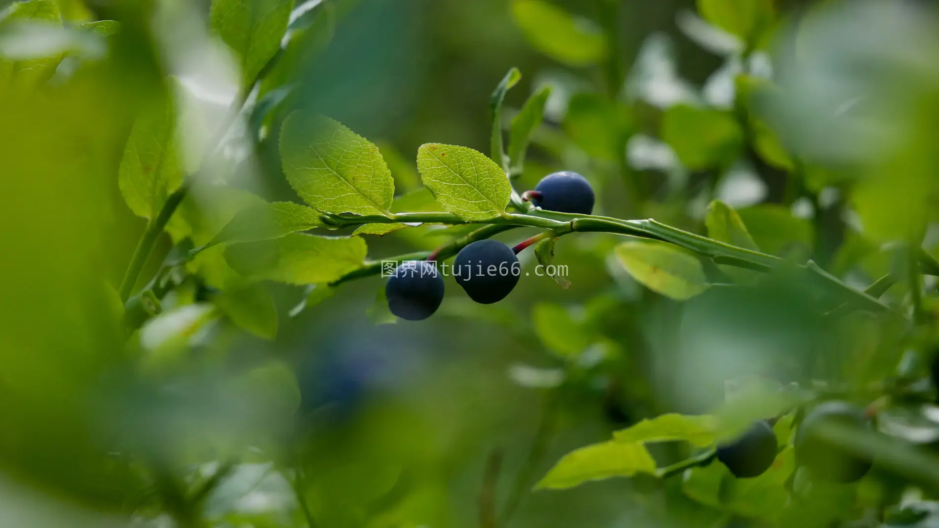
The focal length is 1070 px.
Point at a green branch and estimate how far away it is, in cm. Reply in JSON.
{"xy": [642, 233], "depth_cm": 11.3}
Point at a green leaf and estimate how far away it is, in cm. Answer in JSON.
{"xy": [297, 259], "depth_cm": 12.5}
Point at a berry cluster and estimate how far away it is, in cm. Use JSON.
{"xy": [481, 258], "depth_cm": 12.0}
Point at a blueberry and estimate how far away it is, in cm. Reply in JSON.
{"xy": [827, 450], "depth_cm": 11.7}
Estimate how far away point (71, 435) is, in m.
0.069
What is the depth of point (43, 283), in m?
0.064
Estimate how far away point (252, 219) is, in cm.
11.3
